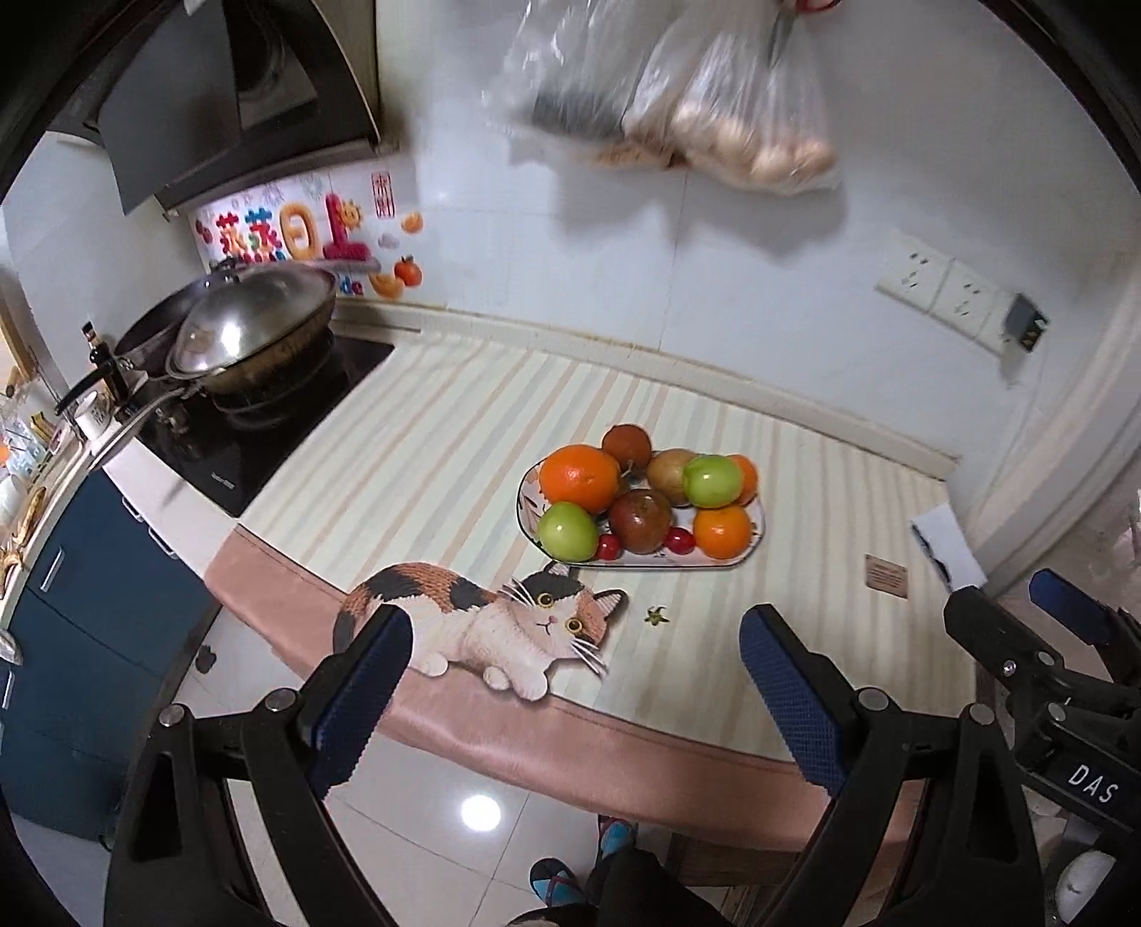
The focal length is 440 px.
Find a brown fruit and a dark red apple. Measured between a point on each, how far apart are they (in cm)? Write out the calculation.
Brown fruit: pixel (626, 444), depth ≈ 46.9 cm
Dark red apple: pixel (640, 521), depth ≈ 41.8 cm
Difference in the image plane ≈ 7.9 cm
Depth difference = 46.9 − 41.8 = 5.1 cm
Distance = √(difference in the image plane² + depth difference²) = √(7.9² + 5.1²) = 9.4 cm
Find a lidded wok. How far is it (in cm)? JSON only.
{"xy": [250, 329], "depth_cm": 45.6}
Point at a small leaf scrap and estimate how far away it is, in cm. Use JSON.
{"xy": [655, 615], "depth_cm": 41.6}
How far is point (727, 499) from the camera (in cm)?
41.1
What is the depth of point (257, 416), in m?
0.55
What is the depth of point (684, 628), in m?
0.41
